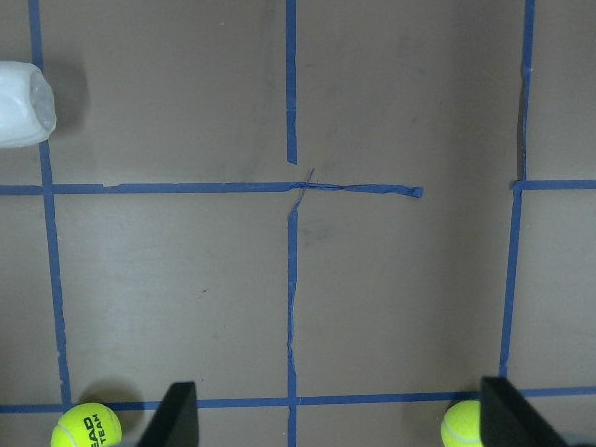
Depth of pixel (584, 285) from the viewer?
The camera is 50.9 centimeters from pixel (584, 285).
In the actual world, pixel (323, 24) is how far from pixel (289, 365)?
35.5 centimeters or so.
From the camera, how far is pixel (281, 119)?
The depth is 46.5 centimeters.
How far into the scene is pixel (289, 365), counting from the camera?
Somewhere near 50.7 centimeters.
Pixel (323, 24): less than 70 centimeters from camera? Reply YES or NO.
YES.
